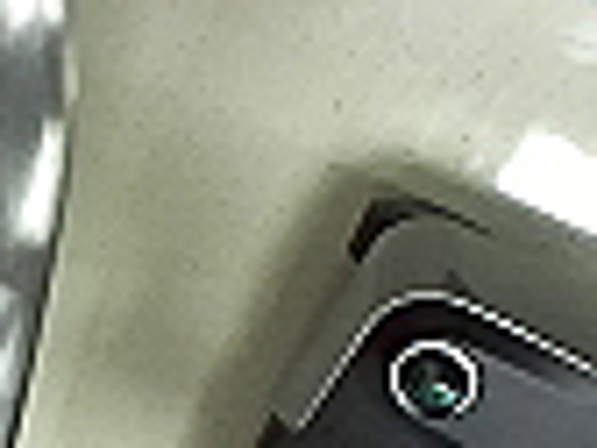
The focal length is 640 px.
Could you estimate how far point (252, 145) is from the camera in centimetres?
74.0

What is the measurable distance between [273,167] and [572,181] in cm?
30.2

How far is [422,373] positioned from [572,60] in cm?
37.6

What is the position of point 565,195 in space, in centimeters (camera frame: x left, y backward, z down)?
(-26.0, -68.0, -2.7)

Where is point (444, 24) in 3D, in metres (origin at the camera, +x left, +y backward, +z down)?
(-0.141, -0.674, -0.196)

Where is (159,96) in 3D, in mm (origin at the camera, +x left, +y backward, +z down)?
(163, -748, -150)

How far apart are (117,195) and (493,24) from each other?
1.487 feet

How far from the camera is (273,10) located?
71.1cm

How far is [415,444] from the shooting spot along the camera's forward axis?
46.0 centimetres

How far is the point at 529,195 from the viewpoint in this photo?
0.69m

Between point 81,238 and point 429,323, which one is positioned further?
point 81,238

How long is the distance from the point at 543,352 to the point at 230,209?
0.42 metres

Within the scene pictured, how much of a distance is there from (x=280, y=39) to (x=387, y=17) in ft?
0.37

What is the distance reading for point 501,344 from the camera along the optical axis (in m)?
0.43

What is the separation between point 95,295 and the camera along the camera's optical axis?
0.81 m

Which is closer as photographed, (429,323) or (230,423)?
(429,323)

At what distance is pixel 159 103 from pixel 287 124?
154 millimetres

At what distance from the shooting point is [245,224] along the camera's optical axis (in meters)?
0.76

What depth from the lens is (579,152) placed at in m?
0.67

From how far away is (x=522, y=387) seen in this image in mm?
432
